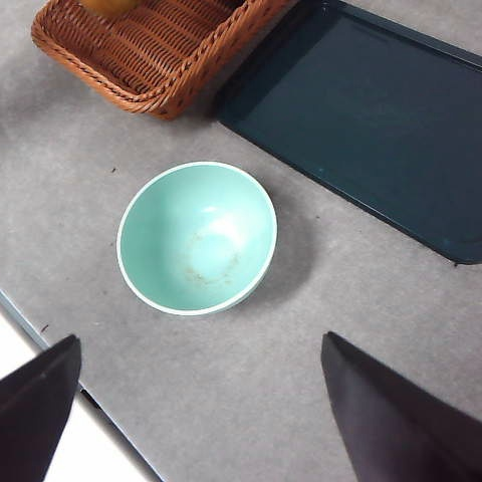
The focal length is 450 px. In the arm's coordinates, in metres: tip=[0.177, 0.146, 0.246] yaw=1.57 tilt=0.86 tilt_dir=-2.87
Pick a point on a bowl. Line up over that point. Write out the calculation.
Bowl: at (198, 238)
Going straight down, the gripper lands at: (291, 416)
Error right in the image ~ -0.066 m
Error up in the image ~ 0.140 m
Image right, in the arm's axes = (cos(yaw), sin(yaw)) = (cos(1.57), sin(1.57)) = (0.001, 1.000)
Image up, in the arm's axes = (-sin(yaw), cos(yaw)) = (-1.000, 0.001)
Move = error right * image right + error up * image up = -0.066 * (0.001, 1.000) + 0.140 * (-1.000, 0.001) = (-0.140, -0.066) m
Goal = tip + move = (0.177, 0.146) + (-0.140, -0.066) = (0.037, 0.080) m
Length of the move = sqrt((-0.140)**2 + (-0.066)**2) = 0.155 m
Lined up before moving (within 0.02 m)? 0.155 >= 0.02, so no
